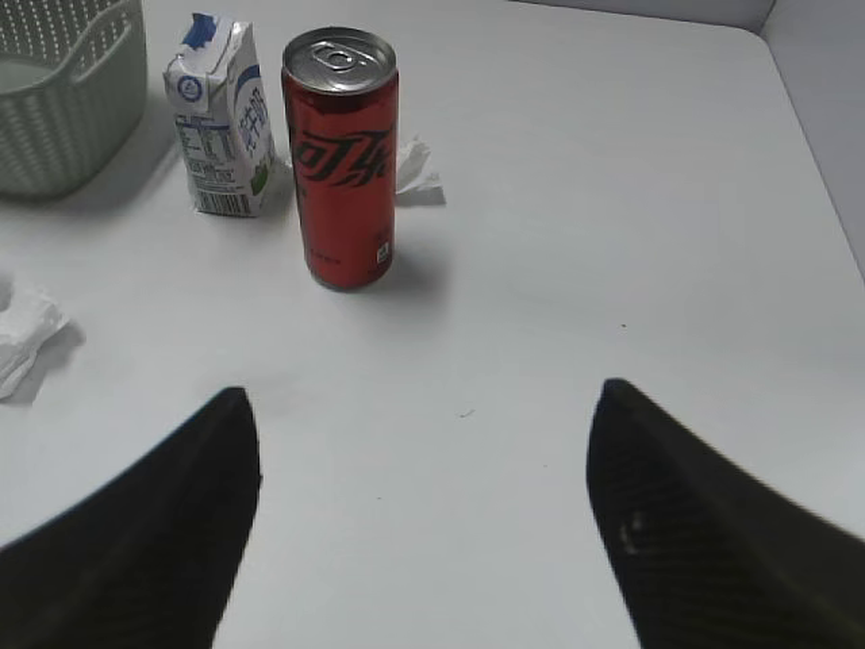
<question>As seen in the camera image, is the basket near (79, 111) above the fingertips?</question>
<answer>Yes.</answer>
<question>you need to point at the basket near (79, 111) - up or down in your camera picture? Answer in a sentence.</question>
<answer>Shift up.</answer>
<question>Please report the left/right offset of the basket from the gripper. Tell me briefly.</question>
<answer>For the basket: 19.5 centimeters left.</answer>
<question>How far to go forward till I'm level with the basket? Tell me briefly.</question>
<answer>29.9 centimeters in the pointing direction.</answer>
